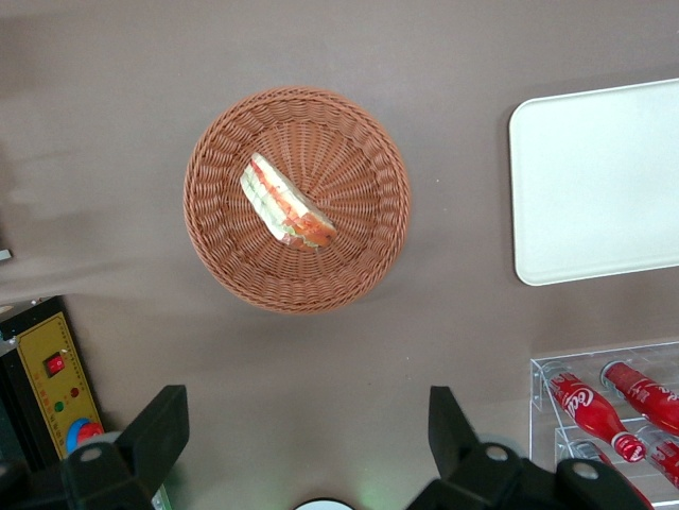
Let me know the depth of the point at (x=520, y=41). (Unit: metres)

I'd estimate 0.542 m.

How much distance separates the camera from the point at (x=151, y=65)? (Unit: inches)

Its depth is about 21.2 in.

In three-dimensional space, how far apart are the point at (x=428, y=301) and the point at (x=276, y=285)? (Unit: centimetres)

~22.9 cm

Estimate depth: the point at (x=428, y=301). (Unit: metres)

Somewhere near 0.625 m.

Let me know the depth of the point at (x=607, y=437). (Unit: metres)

I'd say 0.525 m.

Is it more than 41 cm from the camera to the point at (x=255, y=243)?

yes

